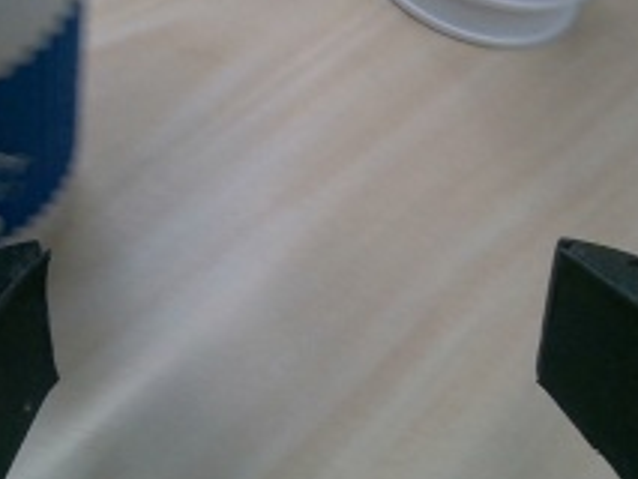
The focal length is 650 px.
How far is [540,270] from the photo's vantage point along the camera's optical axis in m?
0.184

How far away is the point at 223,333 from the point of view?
152 mm

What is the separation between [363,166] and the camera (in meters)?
0.186

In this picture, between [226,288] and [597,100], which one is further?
[597,100]

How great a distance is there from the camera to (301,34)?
0.205m

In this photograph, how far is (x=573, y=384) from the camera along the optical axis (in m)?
0.086

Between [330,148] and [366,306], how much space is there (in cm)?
4.8

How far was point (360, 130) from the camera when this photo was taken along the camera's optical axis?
19.1 cm

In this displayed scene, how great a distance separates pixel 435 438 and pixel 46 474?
0.086 metres

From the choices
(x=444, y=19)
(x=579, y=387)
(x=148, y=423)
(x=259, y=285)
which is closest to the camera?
(x=579, y=387)

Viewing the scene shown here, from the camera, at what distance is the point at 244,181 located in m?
0.173

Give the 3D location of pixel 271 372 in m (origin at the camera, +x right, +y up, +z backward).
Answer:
(-0.012, -0.031, -0.150)

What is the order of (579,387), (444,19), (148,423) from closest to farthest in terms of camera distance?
(579,387) < (148,423) < (444,19)

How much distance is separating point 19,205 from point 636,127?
18.9 cm

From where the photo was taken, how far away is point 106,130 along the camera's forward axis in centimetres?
17.0

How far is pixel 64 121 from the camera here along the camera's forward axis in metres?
0.120

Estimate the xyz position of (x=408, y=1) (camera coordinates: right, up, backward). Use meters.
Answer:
(0.028, 0.077, -0.216)

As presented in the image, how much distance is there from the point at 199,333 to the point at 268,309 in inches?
0.71

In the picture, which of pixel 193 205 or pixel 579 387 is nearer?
pixel 579 387

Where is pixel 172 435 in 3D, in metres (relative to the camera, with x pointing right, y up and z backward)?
(-0.032, -0.042, -0.138)

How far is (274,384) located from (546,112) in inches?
4.99

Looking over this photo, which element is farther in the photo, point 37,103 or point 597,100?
point 597,100
